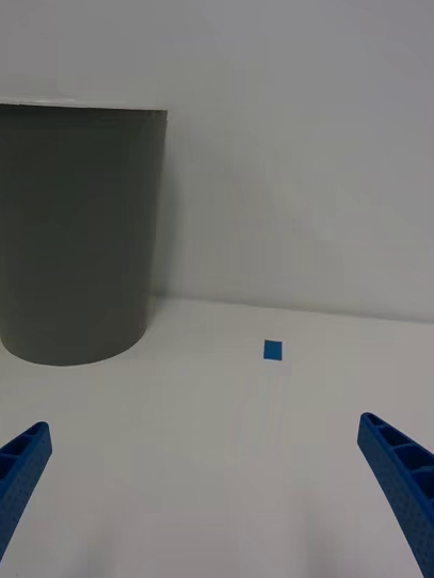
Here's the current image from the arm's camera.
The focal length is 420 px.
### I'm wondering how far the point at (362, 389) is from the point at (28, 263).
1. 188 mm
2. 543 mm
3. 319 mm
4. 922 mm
3. 319 mm

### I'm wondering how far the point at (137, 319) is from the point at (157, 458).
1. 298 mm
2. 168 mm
2. 168 mm

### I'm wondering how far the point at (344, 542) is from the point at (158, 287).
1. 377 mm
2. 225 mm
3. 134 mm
1. 377 mm

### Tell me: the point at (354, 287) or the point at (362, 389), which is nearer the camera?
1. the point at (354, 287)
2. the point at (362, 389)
2. the point at (362, 389)

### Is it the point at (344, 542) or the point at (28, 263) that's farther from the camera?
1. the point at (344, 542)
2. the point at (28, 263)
2. the point at (28, 263)

